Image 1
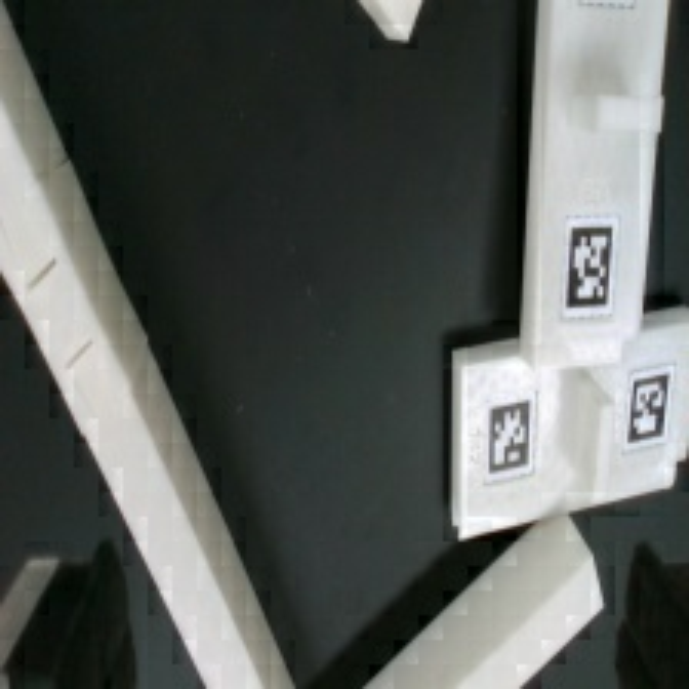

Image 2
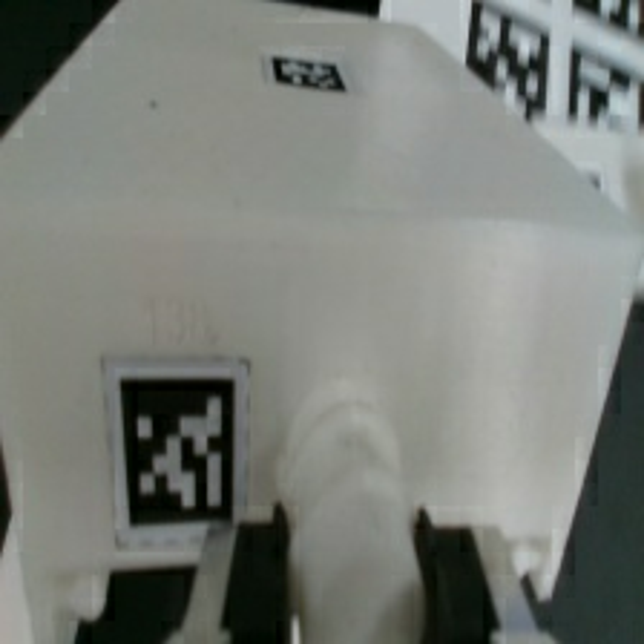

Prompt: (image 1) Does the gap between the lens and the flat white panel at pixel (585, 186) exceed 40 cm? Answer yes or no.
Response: No.

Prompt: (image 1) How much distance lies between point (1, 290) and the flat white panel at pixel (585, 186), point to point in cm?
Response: 24.7 cm

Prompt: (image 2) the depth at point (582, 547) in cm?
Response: 21.2 cm, roughly.

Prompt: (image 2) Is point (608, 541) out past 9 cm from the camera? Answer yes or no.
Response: Yes.

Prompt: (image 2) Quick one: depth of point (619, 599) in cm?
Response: 20.9 cm or so.

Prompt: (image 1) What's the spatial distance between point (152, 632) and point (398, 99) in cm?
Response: Looks like 18.6 cm.

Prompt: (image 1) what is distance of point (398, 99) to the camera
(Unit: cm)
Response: Looks like 21.1 cm.

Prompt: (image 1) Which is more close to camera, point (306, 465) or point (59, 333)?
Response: Pretty sure it's point (59, 333).

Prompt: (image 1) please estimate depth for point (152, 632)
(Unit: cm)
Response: Point (152, 632) sits about 24.2 cm away.

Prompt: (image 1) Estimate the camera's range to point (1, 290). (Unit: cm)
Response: The depth is 19.9 cm.

